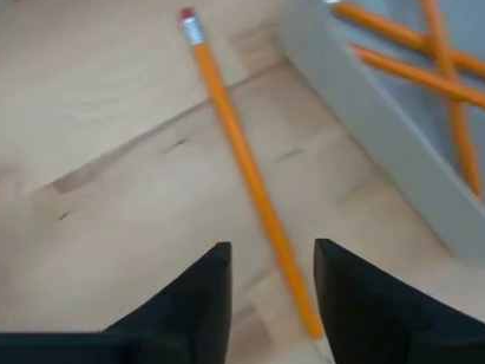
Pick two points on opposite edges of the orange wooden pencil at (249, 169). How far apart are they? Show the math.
Actual size ≈ 18.0 cm
Edge pixels: (183, 8), (318, 337)
Size in pixels = sqrt((318 - 183)^2 + (337 - 8)^2) = 356 px
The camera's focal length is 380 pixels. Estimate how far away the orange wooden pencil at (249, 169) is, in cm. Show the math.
Distance = focal length * actual size / size in pixels = 380 * 18.0 / 356 = 19.2 cm
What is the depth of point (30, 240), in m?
0.18
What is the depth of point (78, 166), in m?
0.19
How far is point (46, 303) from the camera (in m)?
0.18
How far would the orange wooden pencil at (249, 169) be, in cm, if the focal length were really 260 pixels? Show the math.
Distance = focal length * actual size / size in pixels = 260 * 18.0 / 356 = 13.1 cm
